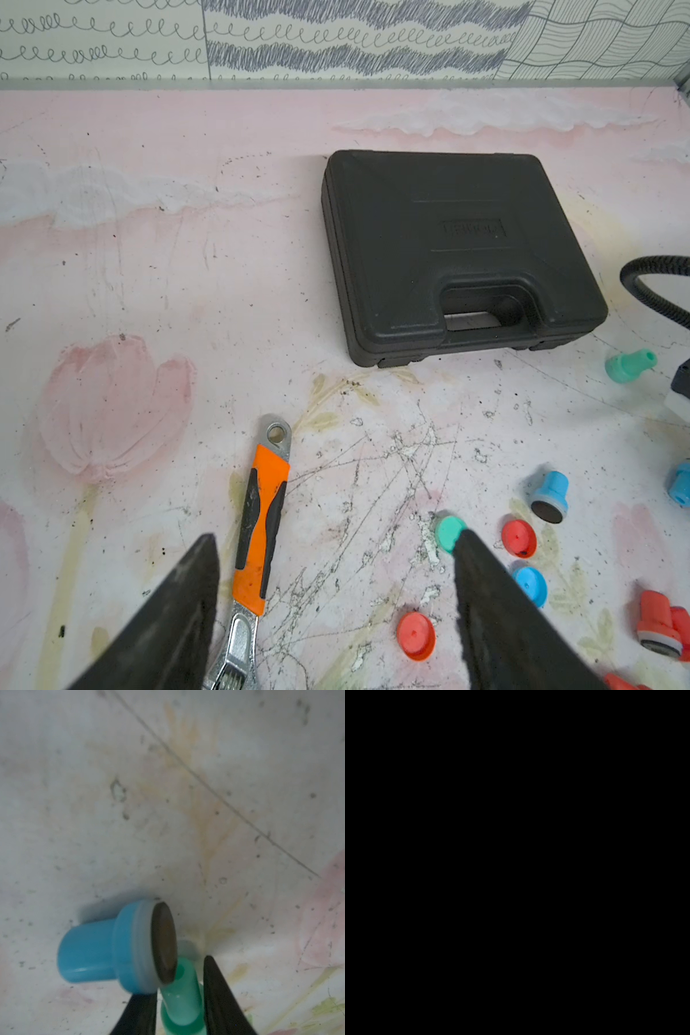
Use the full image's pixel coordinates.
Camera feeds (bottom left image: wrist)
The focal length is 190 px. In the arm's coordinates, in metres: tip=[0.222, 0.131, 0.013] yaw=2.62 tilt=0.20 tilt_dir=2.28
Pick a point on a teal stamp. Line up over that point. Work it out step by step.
Teal stamp: pixel (182, 997)
Where the gripper would land: (180, 968)
Offset right in the image ≈ -0.002 m
Offset up in the image ≈ 0.005 m (as if seen from straight overhead; perspective puts the point's pixel below the landing spot)
Image right, in the arm's axes = (cos(yaw), sin(yaw)) = (cos(2.62), sin(2.62)) = (-0.867, 0.498)
Image up, in the arm's axes = (-sin(yaw), cos(yaw)) = (-0.498, -0.867)
Move = offset right * image right + offset up * image up = -0.002 * (-0.867, 0.498) + 0.005 * (-0.498, -0.867) = (-0.001, -0.005) m
Target = tip + move = (0.222, 0.131) + (-0.001, -0.005) = (0.221, 0.126) m
Length of the move = sqrt((-0.001)^2 + (-0.005)^2) = 0.005 m
Lined up before the move (within 0.02 m)? 0.005 < 0.02, so yes
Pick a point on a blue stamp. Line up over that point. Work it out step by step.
Blue stamp: pixel (114, 952)
Where the gripper would land: (180, 968)
Offset right in the image ≈ -0.023 m
Offset up in the image ≈ 0.043 m
Image right, in the arm's axes = (cos(yaw), sin(yaw)) = (cos(2.62), sin(2.62)) = (-0.867, 0.498)
Image up, in the arm's axes = (-sin(yaw), cos(yaw)) = (-0.498, -0.867)
Move = offset right * image right + offset up * image up = -0.023 * (-0.867, 0.498) + 0.043 * (-0.498, -0.867) = (-0.001, -0.049) m
Target = tip + move = (0.222, 0.131) + (-0.001, -0.049) = (0.221, 0.082) m
Length of the move = sqrt((-0.001)^2 + (-0.049)^2) = 0.049 m
Lined up before the move (within 0.02 m)? 0.049 >= 0.02, so no
